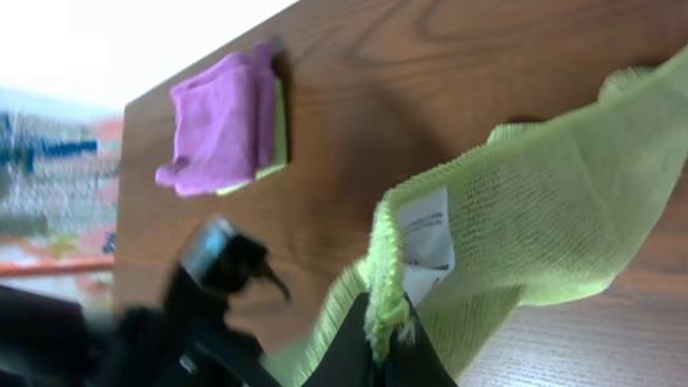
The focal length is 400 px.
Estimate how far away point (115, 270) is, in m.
0.843
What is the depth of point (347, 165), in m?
0.432
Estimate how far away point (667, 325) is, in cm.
24.2
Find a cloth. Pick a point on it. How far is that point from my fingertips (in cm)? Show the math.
Where the fingertips would meet: at (377, 322), depth ~ 9.5 cm
Cloth: at (225, 99), depth ~ 47.8 cm
Forward = object depth - fingertip depth = 47.8 - 9.5 = 38.3 cm
Right of the fingertips ~ -18.4 cm
Down from the fingertips ~ -12.6 cm
Total distance = sqrt(forward**2 + right**2 + down**2) = sqrt(38.3**2 + (-18.4)**2 + (-12.6)**2) = 44.3 cm
